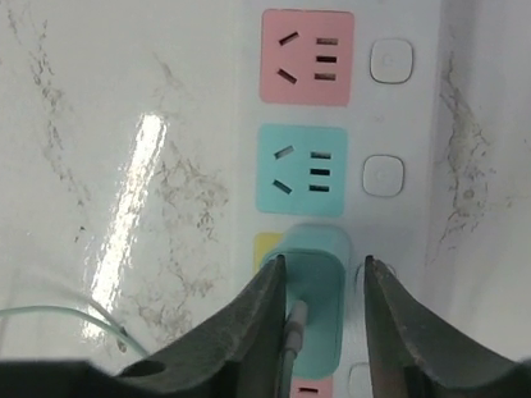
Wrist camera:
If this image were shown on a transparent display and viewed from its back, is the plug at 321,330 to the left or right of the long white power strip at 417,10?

right

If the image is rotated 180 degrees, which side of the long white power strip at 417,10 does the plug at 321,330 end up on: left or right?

right

